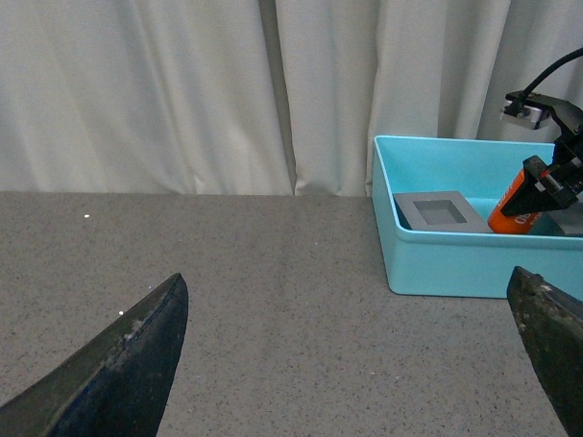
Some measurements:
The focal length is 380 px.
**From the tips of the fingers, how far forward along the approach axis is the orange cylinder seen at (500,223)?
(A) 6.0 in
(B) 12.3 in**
B

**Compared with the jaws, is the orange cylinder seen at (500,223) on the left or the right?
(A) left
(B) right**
B

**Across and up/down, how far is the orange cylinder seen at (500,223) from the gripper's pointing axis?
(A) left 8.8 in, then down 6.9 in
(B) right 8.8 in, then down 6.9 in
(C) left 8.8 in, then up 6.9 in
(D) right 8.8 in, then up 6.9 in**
B

